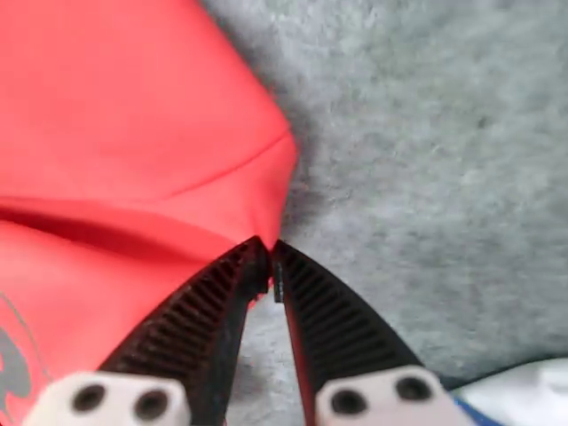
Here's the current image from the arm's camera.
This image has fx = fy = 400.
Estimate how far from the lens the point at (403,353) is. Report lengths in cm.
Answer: 8.6 cm
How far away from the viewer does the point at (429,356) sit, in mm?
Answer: 167 mm
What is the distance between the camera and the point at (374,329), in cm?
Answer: 9.2 cm
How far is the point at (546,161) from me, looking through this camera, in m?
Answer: 0.110 m
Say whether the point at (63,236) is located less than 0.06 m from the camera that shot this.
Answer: No
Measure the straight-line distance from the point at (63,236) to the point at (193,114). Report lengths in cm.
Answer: 7.0 cm
